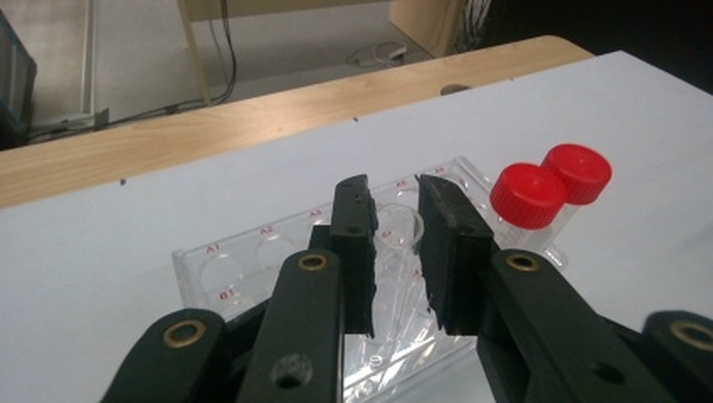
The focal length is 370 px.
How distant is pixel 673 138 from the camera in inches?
13.96

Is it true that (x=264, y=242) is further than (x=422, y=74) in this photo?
No

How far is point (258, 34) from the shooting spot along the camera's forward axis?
78.60 inches

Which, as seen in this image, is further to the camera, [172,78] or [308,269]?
[172,78]

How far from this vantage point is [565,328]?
5.6 cm

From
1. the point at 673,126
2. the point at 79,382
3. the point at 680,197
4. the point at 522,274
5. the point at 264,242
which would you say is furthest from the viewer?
the point at 673,126

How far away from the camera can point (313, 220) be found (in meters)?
0.17

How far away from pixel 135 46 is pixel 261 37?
628mm

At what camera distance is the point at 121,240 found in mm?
242

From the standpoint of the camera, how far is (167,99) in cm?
153.7

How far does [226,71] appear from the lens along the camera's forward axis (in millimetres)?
1659

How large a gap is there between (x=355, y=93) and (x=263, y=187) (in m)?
0.19

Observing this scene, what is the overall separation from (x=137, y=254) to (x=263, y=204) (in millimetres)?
87

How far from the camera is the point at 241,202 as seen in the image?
10.62 inches

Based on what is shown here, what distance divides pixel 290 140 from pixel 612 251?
264mm

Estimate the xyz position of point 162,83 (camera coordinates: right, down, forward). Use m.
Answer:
(-0.866, -0.530, 1.620)

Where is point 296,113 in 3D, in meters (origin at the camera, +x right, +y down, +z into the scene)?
(-0.062, -0.093, 0.382)

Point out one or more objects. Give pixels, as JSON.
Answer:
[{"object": "clear plastic rack", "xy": [242, 269]}]
